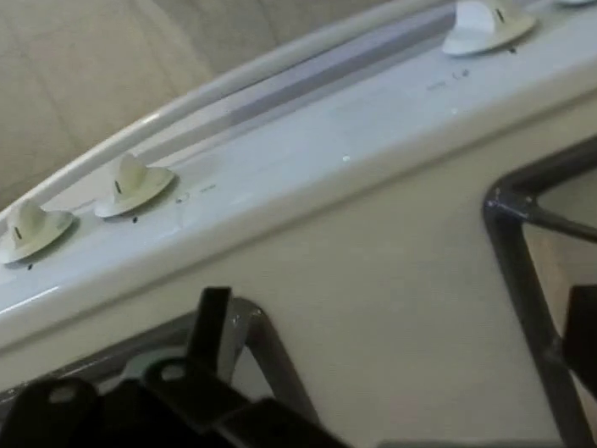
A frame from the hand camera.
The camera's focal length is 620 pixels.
> Quick check: how far is the spot at (496,212) from the spot at (117,75)?
Options: 101.9 cm | 182.0 cm
101.9 cm
> What depth does the camera see the spot at (171,11) at?
Options: 118.1 cm | 338.1 cm | 69.8 cm | 199.8 cm
118.1 cm
> The spot at (266,14) — depth?
Options: 12.5 cm | 26.6 cm | 56.4 cm | 119.7 cm
119.7 cm
> Identify whichever of the spot at (140,341) and the spot at (117,75) lies farther from the camera.
Options: the spot at (140,341) | the spot at (117,75)
the spot at (117,75)
> What depth does the camera see the spot at (496,212) at?
Options: 34.9 cm | 24.5 cm
34.9 cm
> How far is the spot at (125,1) from where the picture was taken?
Options: 230.6 cm | 117.0 cm
117.0 cm
